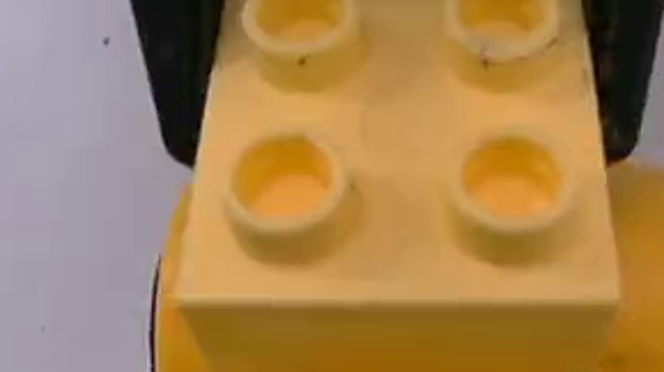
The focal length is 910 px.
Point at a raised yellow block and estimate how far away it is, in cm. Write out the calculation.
Position in the image: (400, 129)
Endpoints: (194, 179), (605, 179)
Size in the image = 605 - 194 = 411 px
Physical size ≈ 3.1 cm
Depth = focal length × physical size / size in the image = 910 × 3.1 / 411 = 6.9 cm
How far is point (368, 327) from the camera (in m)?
0.066
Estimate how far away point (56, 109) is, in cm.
14.9
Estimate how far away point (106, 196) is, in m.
0.137
